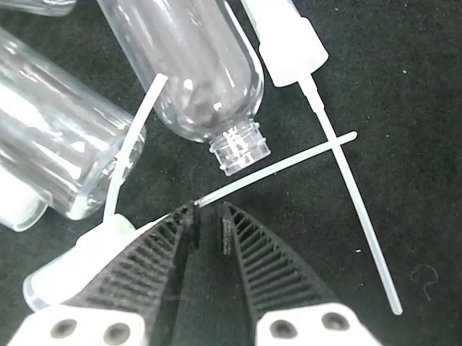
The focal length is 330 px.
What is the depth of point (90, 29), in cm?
14.6
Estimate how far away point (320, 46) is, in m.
0.129
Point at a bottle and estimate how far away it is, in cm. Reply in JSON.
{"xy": [191, 41], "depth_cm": 10.7}
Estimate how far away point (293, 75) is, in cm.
12.9
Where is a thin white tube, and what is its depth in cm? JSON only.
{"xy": [212, 197], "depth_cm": 13.8}
